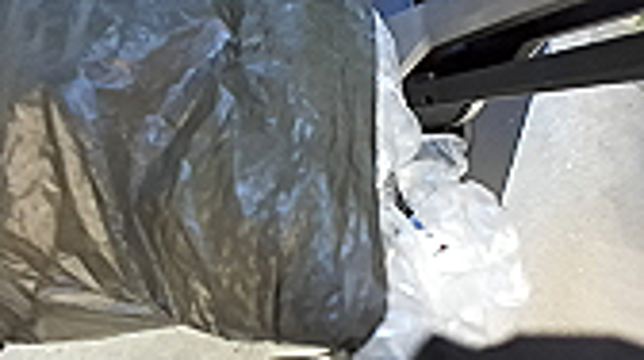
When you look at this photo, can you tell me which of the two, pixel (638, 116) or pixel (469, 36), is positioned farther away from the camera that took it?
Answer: Pixel (638, 116).
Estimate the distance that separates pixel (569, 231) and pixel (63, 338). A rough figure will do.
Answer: 1.28 m.
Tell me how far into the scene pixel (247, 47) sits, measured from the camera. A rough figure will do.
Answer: 0.14 m.
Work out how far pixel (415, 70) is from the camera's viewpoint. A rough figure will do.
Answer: 0.26 m.
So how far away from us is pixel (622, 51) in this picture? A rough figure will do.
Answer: 0.17 m.
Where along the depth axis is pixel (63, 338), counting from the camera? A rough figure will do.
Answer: 0.16 m.
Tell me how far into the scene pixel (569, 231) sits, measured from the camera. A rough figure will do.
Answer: 1.08 m.
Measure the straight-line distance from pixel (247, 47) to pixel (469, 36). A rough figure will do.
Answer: 0.16 m.
